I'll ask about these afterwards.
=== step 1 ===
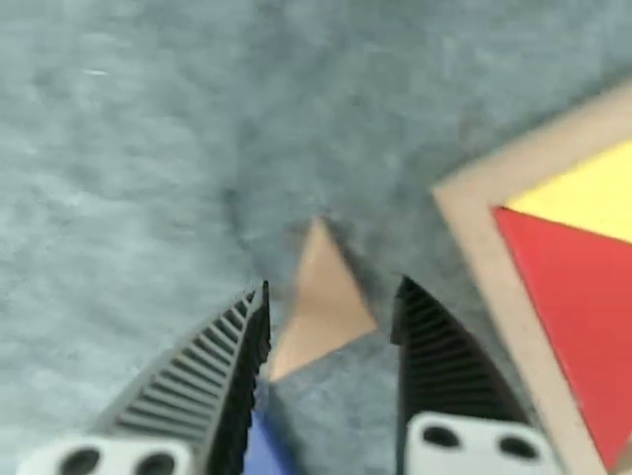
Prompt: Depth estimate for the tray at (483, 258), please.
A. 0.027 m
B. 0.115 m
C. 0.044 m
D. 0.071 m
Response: B

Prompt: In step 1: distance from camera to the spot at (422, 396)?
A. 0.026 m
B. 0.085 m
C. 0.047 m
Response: B

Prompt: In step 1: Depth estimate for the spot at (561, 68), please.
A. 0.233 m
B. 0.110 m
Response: B

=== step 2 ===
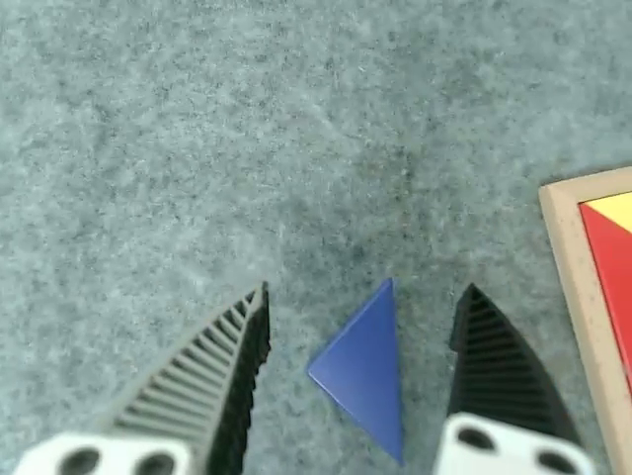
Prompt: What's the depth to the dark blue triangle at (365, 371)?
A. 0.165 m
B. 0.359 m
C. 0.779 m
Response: A

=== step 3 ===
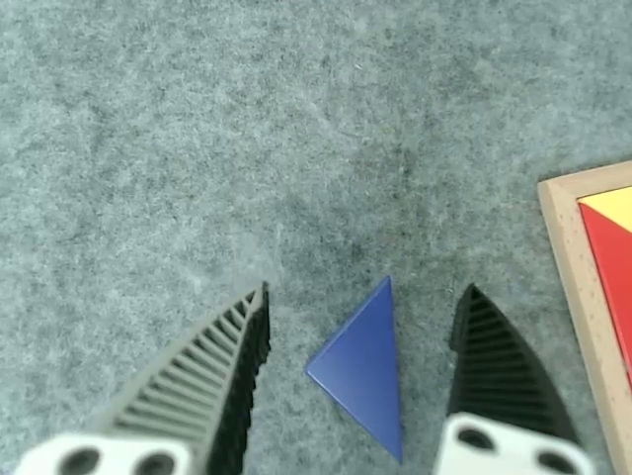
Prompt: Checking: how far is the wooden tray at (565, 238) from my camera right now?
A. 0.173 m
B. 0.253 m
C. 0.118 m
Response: A

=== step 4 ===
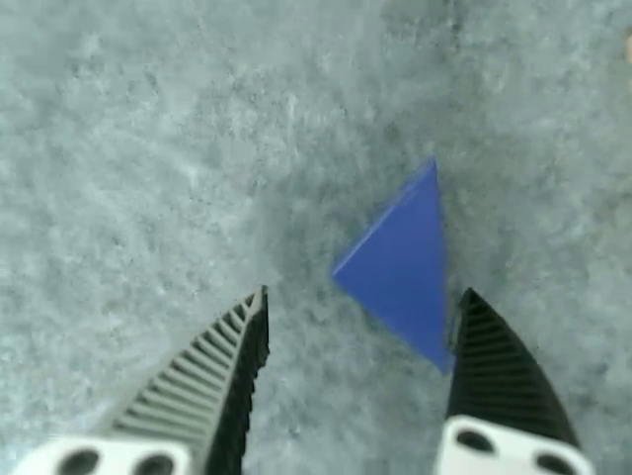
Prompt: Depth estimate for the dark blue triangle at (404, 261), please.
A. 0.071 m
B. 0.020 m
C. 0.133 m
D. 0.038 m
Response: C

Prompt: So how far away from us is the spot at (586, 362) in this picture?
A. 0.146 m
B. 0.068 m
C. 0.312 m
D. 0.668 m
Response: A

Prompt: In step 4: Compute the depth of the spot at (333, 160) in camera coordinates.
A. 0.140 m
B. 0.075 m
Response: A

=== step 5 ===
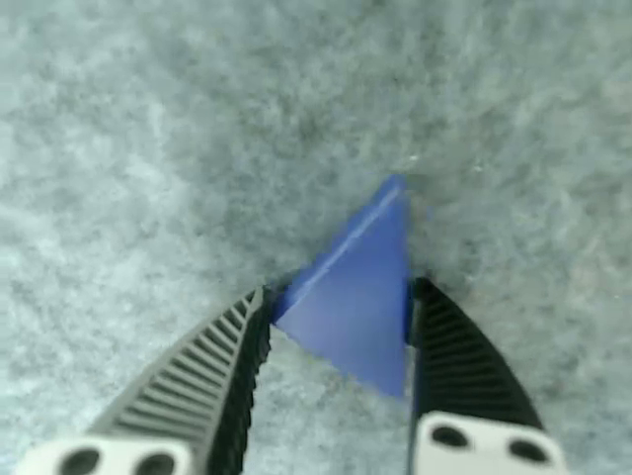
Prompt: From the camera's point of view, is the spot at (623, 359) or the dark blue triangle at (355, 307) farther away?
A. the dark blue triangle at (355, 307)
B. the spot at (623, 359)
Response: B

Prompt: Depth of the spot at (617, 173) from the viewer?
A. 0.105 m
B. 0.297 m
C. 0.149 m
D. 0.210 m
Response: A

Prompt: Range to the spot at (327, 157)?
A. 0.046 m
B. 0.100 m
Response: B

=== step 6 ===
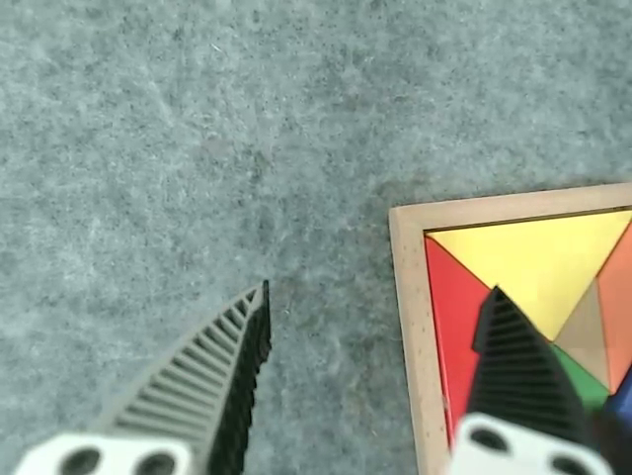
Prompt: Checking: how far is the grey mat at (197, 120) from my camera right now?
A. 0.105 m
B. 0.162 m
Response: B

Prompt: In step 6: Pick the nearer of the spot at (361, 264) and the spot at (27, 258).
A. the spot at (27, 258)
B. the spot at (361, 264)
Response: A

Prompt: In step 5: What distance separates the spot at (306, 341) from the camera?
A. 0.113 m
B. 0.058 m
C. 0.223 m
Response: A

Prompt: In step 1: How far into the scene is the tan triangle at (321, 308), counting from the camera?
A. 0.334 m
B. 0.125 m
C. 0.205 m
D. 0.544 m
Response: B

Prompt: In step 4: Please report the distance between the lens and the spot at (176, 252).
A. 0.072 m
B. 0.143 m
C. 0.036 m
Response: B

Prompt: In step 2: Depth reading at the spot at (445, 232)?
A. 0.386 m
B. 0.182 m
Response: B

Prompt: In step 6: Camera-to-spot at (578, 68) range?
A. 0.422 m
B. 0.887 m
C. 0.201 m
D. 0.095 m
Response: C

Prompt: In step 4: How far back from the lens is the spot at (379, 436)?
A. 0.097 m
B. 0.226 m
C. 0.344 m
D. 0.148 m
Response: D

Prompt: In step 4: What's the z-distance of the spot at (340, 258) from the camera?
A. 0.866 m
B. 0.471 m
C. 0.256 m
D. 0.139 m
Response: D

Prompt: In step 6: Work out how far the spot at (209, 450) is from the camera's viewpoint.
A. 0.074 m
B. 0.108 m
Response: A

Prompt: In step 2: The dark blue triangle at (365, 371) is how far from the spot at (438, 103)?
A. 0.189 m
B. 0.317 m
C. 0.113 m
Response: C

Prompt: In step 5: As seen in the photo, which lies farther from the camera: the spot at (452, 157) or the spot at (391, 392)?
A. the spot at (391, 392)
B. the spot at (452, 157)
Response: A

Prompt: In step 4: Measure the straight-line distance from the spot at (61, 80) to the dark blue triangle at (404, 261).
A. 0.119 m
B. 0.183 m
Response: A

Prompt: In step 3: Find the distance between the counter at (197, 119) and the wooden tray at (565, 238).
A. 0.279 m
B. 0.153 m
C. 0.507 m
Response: B

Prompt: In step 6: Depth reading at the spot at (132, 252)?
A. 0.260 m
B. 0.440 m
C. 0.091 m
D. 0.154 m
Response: D

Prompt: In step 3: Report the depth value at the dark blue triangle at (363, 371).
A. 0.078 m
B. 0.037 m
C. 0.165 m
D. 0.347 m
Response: C

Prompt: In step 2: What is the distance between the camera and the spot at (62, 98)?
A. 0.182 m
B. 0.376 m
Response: A

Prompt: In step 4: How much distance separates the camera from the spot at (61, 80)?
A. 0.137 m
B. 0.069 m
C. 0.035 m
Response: A

